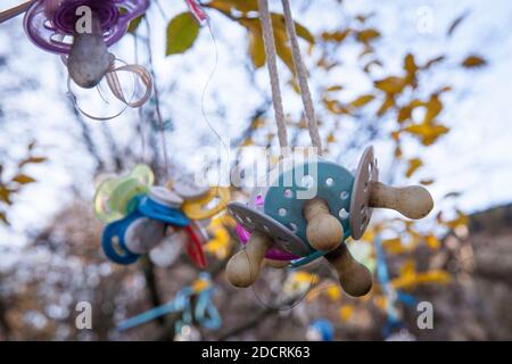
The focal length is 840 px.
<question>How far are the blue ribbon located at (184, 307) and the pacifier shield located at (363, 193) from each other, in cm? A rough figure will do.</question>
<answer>62 centimetres</answer>
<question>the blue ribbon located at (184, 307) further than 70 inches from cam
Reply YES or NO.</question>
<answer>NO</answer>
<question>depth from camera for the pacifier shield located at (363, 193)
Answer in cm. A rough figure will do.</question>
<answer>38 centimetres</answer>
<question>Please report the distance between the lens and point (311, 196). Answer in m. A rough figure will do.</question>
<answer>0.38 metres</answer>
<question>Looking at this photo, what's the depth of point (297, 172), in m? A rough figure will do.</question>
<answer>0.38 metres</answer>
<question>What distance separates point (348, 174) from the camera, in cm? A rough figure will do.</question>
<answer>38 centimetres</answer>
